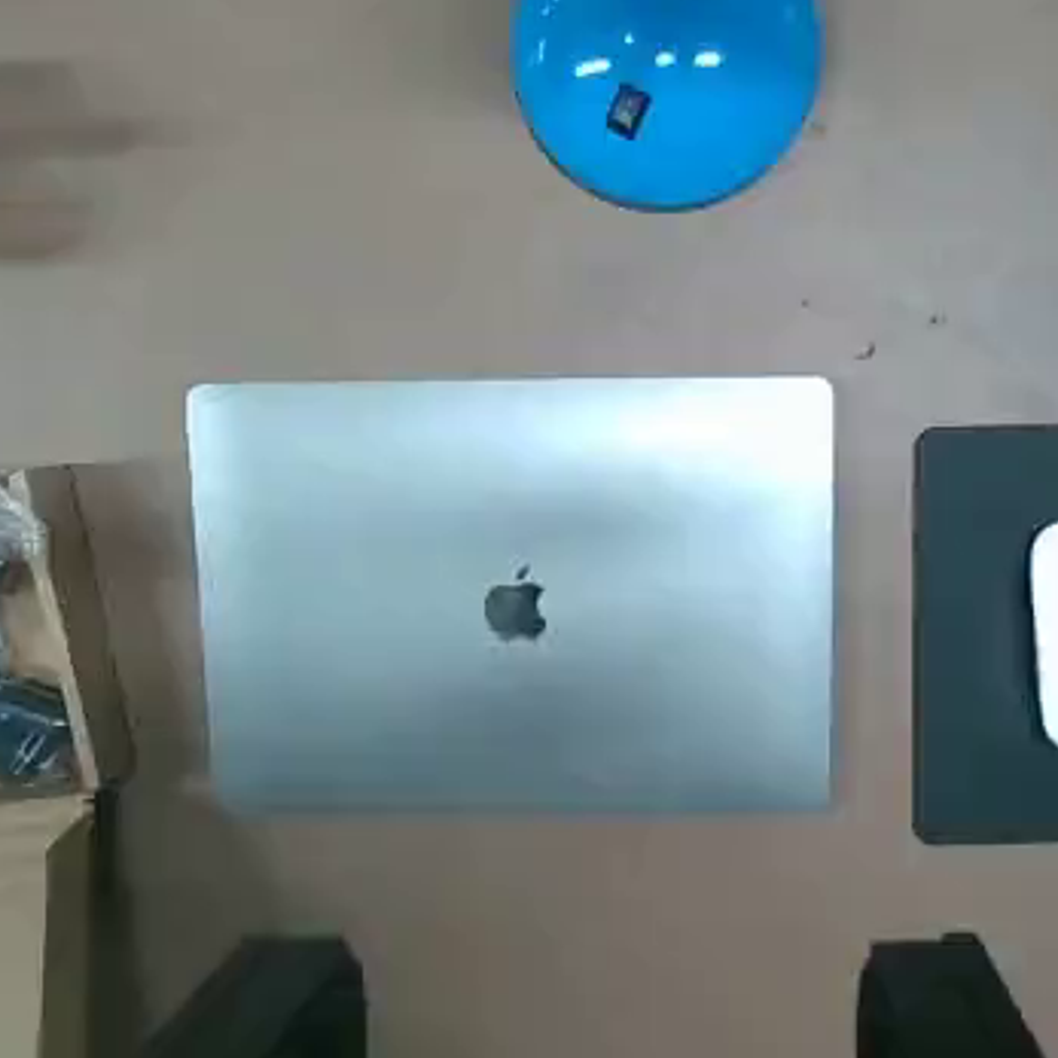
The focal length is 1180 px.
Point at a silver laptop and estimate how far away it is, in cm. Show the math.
Position in the image: (492, 596)
Edge pixels: (201, 600), (829, 592)
Apparent span = √((829 - 201)² + (600 - 592)²) = 628 px
Real span ≈ 30.3 cm
Distance = focal length × real span / apparent span = 1180 × 30.3 / 628 = 56.9 cm
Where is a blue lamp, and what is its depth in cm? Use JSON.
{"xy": [663, 28], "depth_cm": 52.5}
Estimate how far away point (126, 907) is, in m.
0.599
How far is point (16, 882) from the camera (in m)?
0.551
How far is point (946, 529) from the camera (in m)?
0.566
